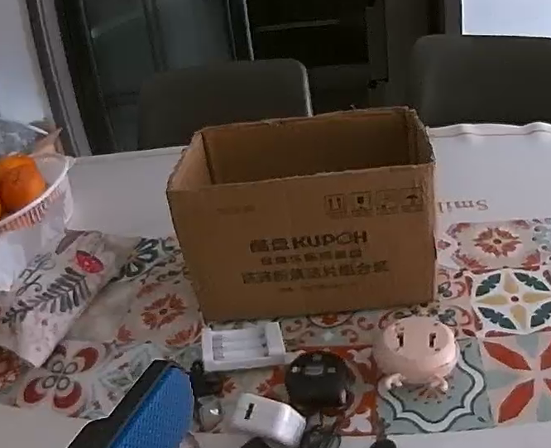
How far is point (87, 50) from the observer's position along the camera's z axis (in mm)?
1844

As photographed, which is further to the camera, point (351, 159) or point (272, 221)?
point (351, 159)

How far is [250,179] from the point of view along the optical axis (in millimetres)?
573

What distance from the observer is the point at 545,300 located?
443mm

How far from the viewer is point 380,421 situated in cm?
37.7

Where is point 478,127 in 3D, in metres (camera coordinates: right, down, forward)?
(0.336, -0.163, 0.795)

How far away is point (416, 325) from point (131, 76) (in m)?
1.76

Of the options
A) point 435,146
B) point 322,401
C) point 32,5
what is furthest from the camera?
point 32,5

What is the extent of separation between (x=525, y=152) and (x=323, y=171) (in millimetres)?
356

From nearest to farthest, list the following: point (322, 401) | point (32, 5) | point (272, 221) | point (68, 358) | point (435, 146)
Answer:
point (322, 401), point (272, 221), point (68, 358), point (435, 146), point (32, 5)

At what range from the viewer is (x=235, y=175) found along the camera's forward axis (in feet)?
1.88

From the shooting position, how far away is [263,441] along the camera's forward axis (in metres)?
0.35

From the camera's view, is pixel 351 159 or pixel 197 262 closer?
pixel 197 262

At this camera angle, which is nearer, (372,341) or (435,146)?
(372,341)

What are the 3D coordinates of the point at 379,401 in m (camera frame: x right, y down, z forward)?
(0.080, 0.145, 0.394)

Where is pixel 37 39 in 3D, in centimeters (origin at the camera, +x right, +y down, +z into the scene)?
(-96.3, -68.6, 174.5)

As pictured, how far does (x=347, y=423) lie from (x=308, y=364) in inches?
2.30

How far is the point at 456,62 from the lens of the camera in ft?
3.08

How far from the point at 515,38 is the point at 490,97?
13.8cm

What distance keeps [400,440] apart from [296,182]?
0.716ft

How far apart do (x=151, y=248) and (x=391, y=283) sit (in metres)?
0.33

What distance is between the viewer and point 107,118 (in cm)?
200.3

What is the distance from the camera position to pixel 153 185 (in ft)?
2.67
